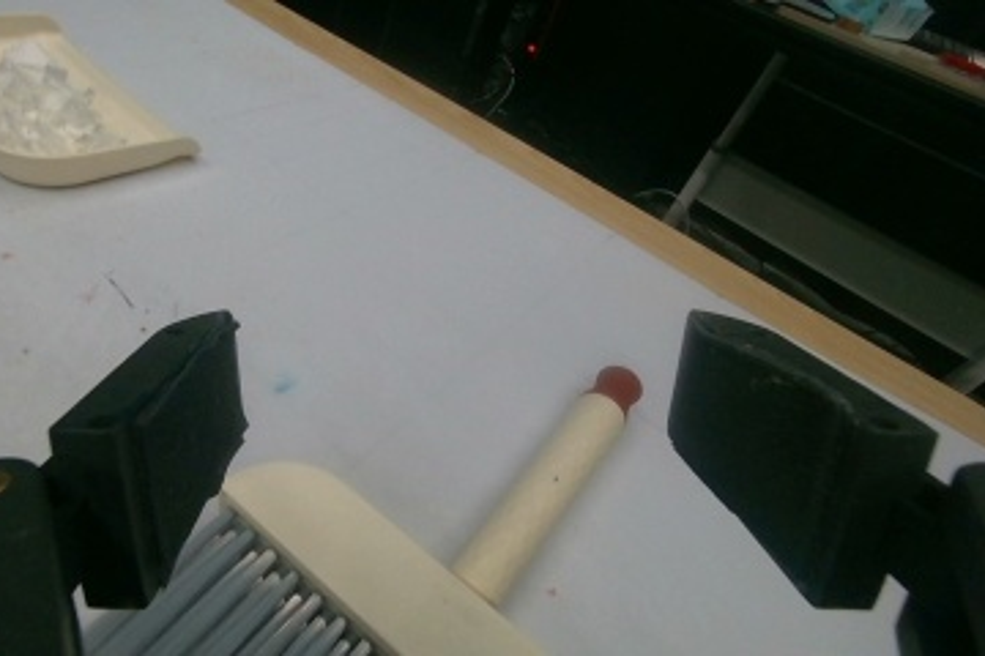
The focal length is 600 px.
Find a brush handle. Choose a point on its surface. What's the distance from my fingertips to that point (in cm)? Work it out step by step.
Where the fingertips would meet: pixel (456, 362), depth ~ 11.2 cm
Brush handle: pixel (496, 553), depth ~ 20.0 cm
Ahead = object depth - fingertip depth = 20.0 - 11.2 = 8.8 cm
Right of the fingertips ~ 2.1 cm
Down from the fingertips ~ 7.0 cm
Distance = sqrt(ahead**2 + right**2 + down**2) = sqrt(8.8**2 + 2.1**2 + 7.0**2) = 11.4 cm
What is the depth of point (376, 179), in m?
0.387
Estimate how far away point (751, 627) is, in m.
0.224
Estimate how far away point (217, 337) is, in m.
0.088
